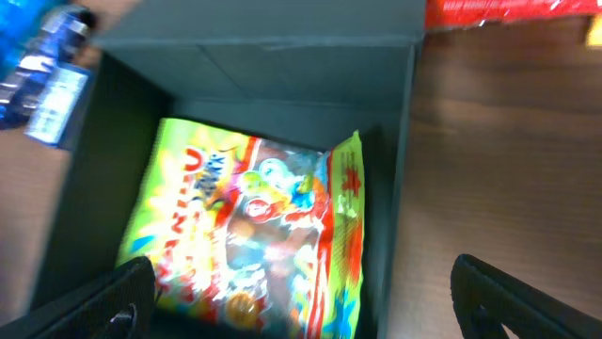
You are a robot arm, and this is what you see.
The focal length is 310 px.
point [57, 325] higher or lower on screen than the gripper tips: lower
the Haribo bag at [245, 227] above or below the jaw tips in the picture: above
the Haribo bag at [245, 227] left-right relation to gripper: left
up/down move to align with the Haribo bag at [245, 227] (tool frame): 50 millimeters down
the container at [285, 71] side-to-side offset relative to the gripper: 9 millimeters to the left
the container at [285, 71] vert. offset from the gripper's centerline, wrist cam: 47 millimeters up
